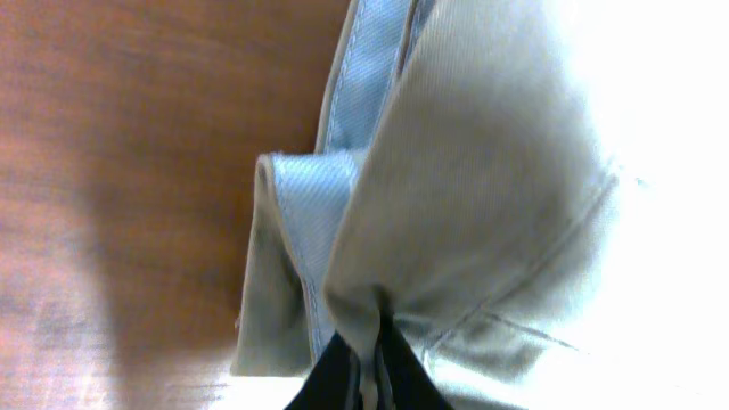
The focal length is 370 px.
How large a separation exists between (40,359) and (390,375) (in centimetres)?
8.0

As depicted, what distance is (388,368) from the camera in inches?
2.65

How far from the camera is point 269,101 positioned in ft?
0.30

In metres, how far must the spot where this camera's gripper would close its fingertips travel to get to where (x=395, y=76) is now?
0.07

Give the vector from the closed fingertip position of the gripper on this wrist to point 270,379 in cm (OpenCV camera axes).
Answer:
(-2.5, 1.3, 0.4)

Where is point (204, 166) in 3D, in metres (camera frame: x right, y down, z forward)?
(-0.039, -0.009, 0.088)

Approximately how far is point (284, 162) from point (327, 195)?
0.043 feet

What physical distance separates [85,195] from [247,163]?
0.116ft

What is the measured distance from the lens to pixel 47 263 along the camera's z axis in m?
0.08

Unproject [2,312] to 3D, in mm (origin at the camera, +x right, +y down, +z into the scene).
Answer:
(-79, 23, 79)

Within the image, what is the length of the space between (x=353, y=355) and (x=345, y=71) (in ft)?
0.22

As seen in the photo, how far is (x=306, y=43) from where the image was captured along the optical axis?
91mm

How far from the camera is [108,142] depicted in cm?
8.1

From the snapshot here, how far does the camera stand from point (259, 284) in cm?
9.2

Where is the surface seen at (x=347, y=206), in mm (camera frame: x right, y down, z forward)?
(-5, 0, 94)

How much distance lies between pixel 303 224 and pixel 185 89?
4.1 centimetres

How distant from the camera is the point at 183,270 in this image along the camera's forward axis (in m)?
0.09

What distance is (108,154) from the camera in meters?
0.08

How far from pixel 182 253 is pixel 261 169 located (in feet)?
0.09

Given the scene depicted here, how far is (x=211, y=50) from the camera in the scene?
85mm
